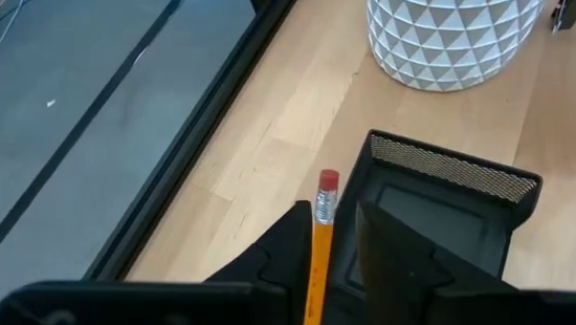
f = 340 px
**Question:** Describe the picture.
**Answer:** A black gripper holds an orange pencil with a red eraser over a light wooden surface, near a black mesh tray and a white patterned container.

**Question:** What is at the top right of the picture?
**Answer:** A white container with a triangle pattern

**Question:** What is the depth value of the white plant pot at (448, 19), in inches? Reply in plain English.
**Answer:** Its depth is about 8.4 in.

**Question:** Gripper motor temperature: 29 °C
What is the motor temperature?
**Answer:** The gripper motor temperature is 29 °C.

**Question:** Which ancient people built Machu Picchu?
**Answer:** The Inca

**Question:** Measure the straight-line distance from pixel (302, 62) to pixel (278, 246). In inches, please. Reply in plain English.
**Answer:** Close to 11.0 in.

**Question:** Work out how far the spot at (574, 8) is from the camera's viewpoint. In inches, please. Reply in plain English.
**Answer:** 10.4 in, roughly.

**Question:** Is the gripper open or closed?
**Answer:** Closed around an object

